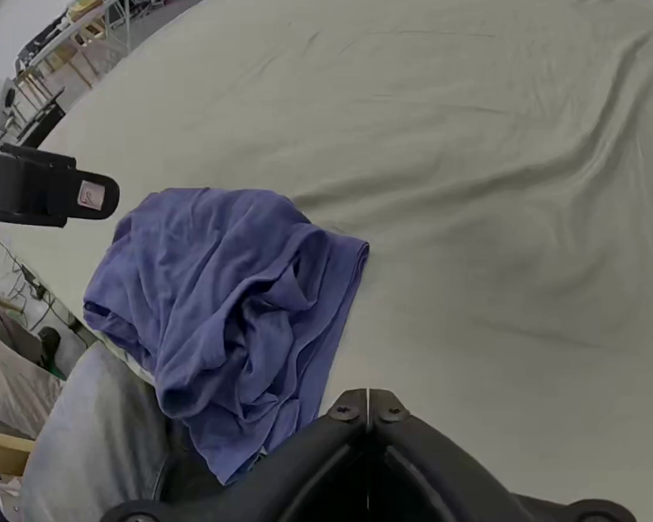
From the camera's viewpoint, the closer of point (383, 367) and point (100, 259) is point (383, 367).
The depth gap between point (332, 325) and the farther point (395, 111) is 107 mm.
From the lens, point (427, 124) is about 337 mm away.
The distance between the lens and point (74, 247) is 429 mm.
